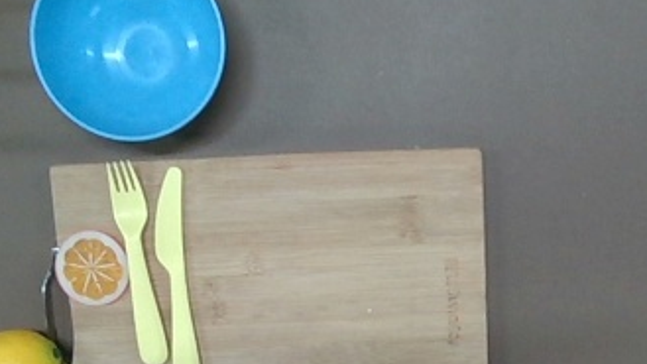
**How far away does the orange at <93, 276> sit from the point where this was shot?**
58.2 centimetres.

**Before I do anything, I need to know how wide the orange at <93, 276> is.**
5.4 centimetres.

